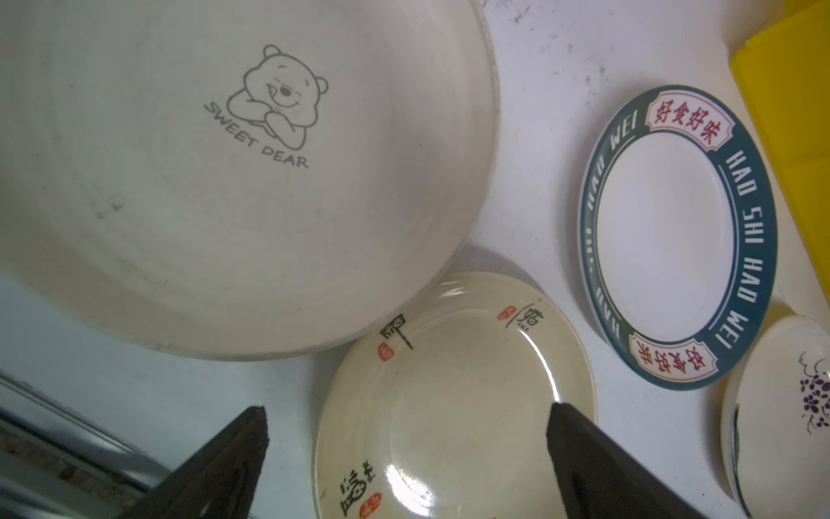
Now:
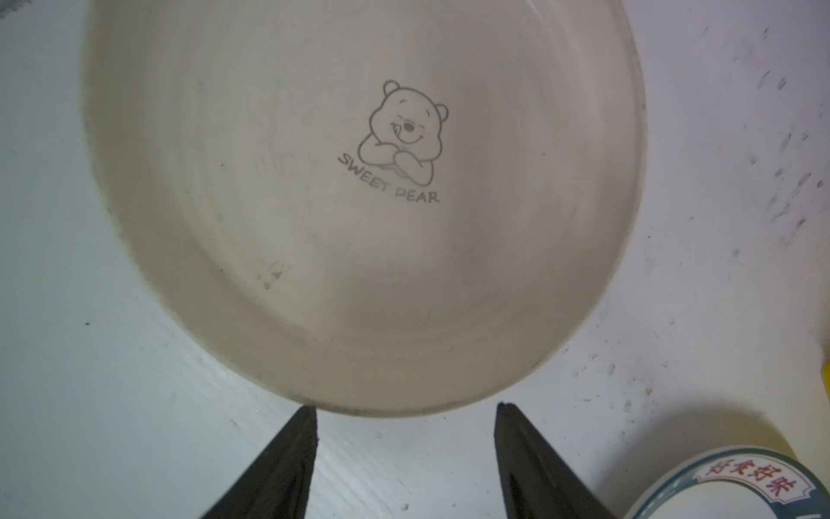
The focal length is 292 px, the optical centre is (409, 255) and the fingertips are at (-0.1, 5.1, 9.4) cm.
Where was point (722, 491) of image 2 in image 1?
[670, 143]
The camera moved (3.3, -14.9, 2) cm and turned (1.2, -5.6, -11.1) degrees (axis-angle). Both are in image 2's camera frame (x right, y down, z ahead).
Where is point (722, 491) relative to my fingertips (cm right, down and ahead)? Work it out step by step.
Same point in image 1: (670, 143)
Lens distortion: small, but non-square pixels can throw off triangulation
Estimated depth: about 15.8 cm
Right of the camera: about 17.0 cm
Down from the camera: about 12.0 cm
Offset = (right, down, depth) - fingertips = (17.0, 12.0, 15.8) - (-0.1, 5.1, 9.4) = (17.1, 6.9, 6.4) cm
Between the fingers? no
